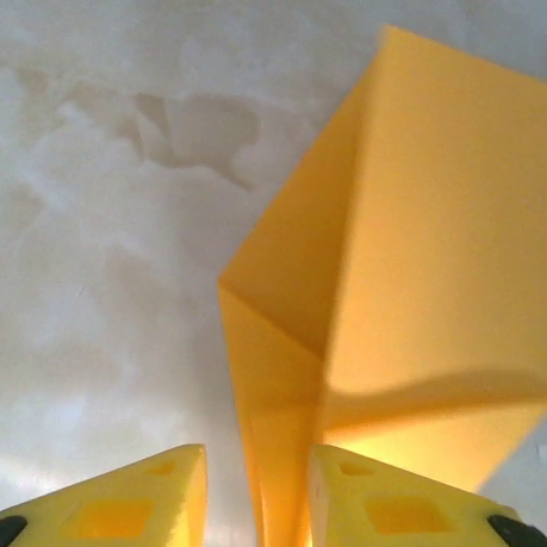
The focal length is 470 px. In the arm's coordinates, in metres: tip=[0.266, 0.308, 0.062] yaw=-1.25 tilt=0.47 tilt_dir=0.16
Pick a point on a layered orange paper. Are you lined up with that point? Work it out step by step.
Layered orange paper: pixel (397, 294)
Where the gripper would land: (244, 405)
Error right in the picture ≈ 0.049 m
Error up in the picture ≈ 0.034 m
Picture right, in the arm's axes = (cos(yaw), sin(yaw)) = (cos(-1.25), sin(-1.25)) = (0.315, -0.949)
Picture up, in the arm's axes = (-sin(yaw), cos(yaw)) = (0.949, 0.315)
Move = error right · picture right + error up · picture up = 0.049 · (0.315, -0.949) + 0.034 · (0.949, 0.315) = (0.048, -0.036) m
New position = tip + move = (0.266, 0.308) + (0.048, -0.036) = (0.314, 0.272) m
Distance to move = √(0.048² + (-0.036)²) = 0.060 m
Lined up (within 0.02 m)? 0.060 ≥ 0.02, so no
